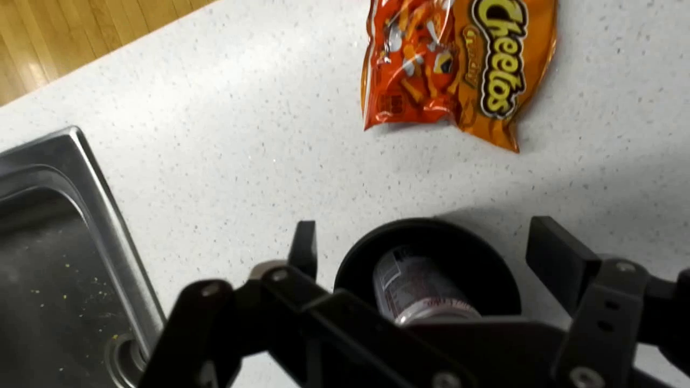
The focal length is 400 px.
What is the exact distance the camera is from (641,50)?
252 millimetres

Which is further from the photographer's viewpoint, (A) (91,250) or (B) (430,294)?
(A) (91,250)

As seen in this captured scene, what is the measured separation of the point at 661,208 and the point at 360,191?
20.6 cm

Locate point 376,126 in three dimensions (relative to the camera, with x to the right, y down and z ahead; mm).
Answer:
(22, -51, 297)

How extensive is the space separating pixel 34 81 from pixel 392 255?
1.722 metres

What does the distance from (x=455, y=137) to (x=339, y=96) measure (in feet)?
0.299

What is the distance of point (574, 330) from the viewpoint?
0.085 meters

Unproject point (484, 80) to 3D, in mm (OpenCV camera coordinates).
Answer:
(86, -72, 250)

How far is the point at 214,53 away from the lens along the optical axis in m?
0.313

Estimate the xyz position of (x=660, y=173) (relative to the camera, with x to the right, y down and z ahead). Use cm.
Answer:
(20.8, -1.4, 26.3)

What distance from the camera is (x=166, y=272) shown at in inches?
14.32

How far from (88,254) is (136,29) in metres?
1.061

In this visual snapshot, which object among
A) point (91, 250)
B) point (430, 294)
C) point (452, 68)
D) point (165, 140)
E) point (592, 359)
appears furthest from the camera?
point (91, 250)

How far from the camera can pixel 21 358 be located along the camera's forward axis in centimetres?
60.3

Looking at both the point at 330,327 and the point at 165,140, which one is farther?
the point at 165,140

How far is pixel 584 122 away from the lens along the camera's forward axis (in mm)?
267

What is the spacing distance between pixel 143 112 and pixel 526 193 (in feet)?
1.031

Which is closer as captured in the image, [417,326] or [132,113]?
[417,326]

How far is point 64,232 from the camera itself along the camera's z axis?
522 millimetres

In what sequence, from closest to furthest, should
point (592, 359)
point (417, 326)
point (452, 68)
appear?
point (592, 359), point (417, 326), point (452, 68)

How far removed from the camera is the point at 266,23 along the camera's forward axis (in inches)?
11.78

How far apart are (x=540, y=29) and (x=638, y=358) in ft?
0.807

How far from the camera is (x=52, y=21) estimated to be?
137.5cm
